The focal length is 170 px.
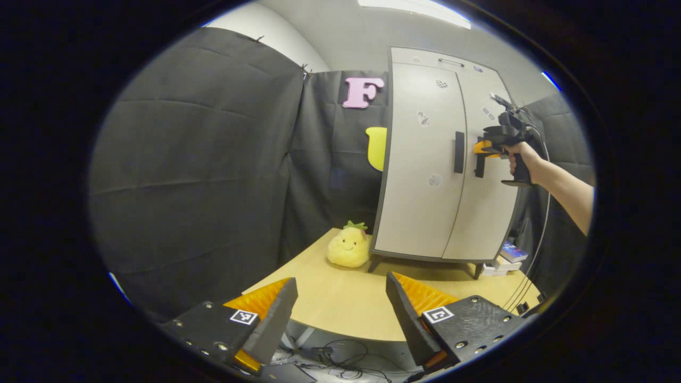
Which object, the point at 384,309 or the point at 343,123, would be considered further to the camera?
the point at 343,123

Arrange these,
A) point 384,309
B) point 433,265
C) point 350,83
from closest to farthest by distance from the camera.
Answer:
1. point 384,309
2. point 433,265
3. point 350,83

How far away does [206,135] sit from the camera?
0.523 m

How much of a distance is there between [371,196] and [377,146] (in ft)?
1.186

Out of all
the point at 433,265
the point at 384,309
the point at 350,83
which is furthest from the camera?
the point at 350,83

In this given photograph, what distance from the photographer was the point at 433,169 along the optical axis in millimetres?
484

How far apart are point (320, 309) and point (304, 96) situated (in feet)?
4.681

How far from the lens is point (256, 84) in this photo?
690mm

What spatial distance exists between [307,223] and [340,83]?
1219mm

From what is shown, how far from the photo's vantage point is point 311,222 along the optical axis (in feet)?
3.913

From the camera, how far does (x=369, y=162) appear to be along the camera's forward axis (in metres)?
1.041

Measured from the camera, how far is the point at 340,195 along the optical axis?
3.668 feet

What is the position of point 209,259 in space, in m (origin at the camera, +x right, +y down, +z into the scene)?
(-0.620, 0.358, 0.587)

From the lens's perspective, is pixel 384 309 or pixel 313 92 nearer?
pixel 384 309

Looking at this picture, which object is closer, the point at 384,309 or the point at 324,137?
the point at 384,309

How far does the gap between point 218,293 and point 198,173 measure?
0.715 m

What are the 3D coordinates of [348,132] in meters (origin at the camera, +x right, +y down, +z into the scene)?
(0.066, -0.455, 1.048)

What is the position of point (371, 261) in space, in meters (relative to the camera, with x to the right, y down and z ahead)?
(0.146, 0.343, 0.691)

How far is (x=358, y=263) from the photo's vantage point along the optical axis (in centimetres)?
67.6

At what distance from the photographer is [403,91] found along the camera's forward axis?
18.32 inches

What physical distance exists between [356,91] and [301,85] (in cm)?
44.8

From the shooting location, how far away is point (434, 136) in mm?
464

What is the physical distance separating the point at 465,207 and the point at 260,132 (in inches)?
41.29
